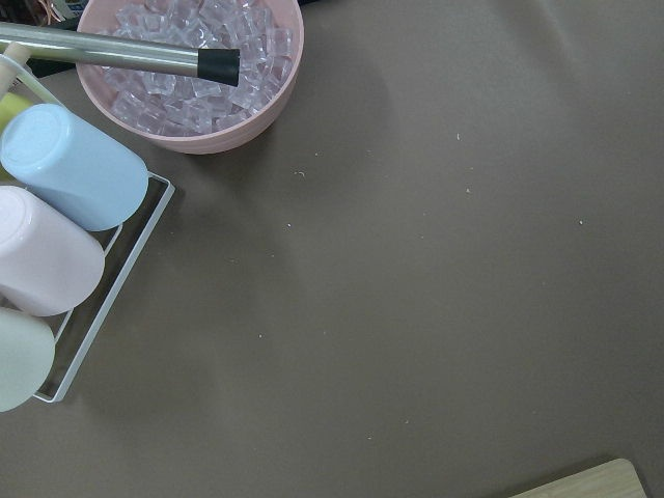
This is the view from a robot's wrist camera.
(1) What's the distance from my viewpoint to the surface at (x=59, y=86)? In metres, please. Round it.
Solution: Looks like 0.51 metres.
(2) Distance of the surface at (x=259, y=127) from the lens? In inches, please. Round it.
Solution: Its depth is about 17 inches.
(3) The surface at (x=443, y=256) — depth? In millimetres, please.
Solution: About 468 millimetres from the camera.
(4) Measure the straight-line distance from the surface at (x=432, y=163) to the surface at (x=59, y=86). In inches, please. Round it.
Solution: Roughly 16 inches.
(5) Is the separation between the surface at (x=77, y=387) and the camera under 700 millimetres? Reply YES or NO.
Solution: YES.
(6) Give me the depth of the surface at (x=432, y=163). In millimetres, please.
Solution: 492 millimetres.
